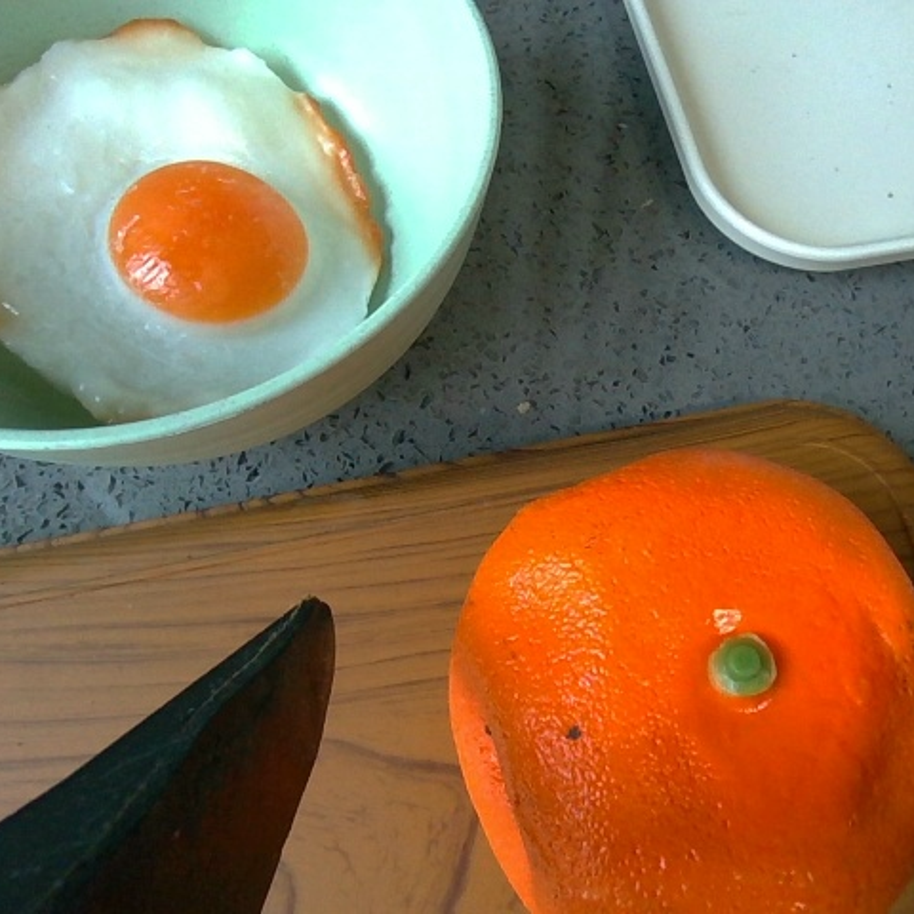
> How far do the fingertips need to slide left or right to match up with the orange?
About 0.7 cm to the right.
